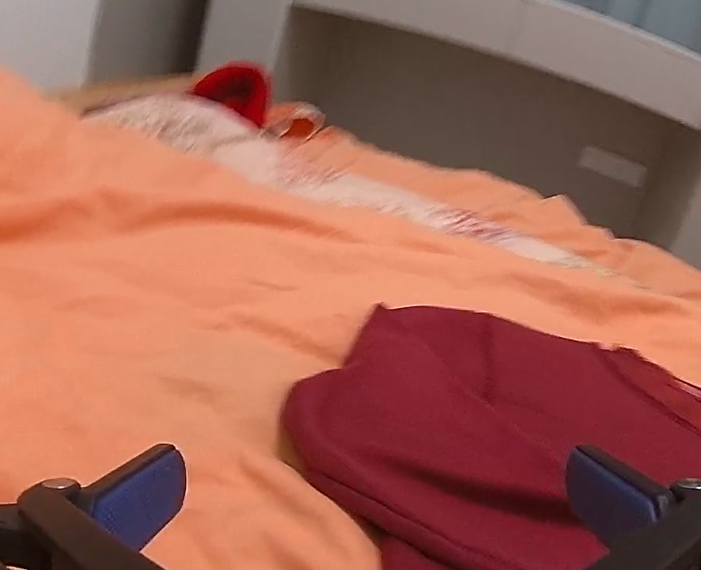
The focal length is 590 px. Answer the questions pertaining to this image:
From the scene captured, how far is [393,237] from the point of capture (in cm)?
53.3

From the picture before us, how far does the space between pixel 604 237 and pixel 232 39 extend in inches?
51.00

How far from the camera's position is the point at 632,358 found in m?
0.425

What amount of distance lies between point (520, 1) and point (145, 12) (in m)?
1.231

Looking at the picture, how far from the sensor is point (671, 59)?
1.443 meters

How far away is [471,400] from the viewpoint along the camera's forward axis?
1.047 feet

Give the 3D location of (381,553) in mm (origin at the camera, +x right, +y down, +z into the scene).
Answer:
(12, 107, 222)

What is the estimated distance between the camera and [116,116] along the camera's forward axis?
81.3 cm

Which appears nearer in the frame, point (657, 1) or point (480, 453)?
point (480, 453)

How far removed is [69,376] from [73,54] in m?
1.702

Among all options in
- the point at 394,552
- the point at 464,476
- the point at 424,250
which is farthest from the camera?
the point at 424,250

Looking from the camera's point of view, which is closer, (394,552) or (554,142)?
(394,552)

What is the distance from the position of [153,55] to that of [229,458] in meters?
2.033

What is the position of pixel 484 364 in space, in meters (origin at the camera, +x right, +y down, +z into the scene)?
(0.086, 0.051, 0.375)

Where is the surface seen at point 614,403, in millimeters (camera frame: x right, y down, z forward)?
(178, 79, 370)

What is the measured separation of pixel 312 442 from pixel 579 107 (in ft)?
6.922

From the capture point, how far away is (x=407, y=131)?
2263 mm

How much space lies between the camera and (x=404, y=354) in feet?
1.120

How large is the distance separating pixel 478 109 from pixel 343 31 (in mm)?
604

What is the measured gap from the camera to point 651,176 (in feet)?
6.656

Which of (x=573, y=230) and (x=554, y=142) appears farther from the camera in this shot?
(x=554, y=142)

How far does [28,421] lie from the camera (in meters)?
0.227

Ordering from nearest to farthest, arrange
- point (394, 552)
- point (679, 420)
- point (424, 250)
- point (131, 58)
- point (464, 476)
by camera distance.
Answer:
point (394, 552)
point (464, 476)
point (679, 420)
point (424, 250)
point (131, 58)
